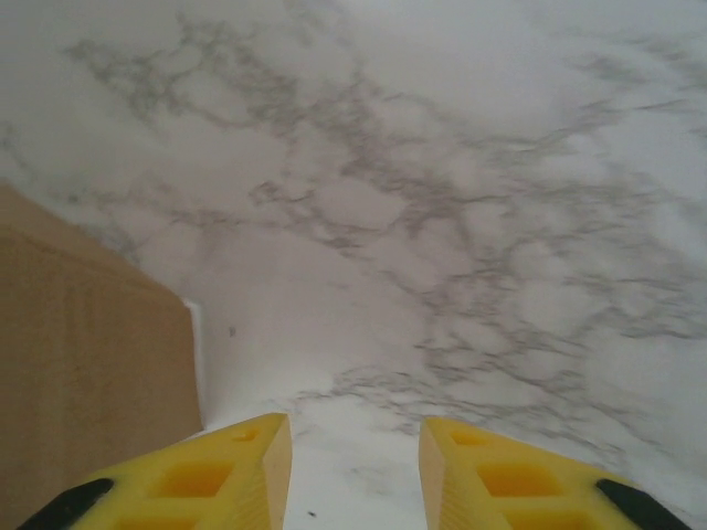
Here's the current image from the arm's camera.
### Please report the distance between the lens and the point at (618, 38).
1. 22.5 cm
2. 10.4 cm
1

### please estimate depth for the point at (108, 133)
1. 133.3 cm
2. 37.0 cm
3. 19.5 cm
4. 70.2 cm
3

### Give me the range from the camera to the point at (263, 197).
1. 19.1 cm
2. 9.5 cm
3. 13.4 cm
1

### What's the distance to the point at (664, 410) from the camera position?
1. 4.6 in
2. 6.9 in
2

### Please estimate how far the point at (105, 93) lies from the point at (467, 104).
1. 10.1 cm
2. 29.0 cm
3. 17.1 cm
3

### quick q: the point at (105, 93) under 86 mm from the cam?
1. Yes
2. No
2

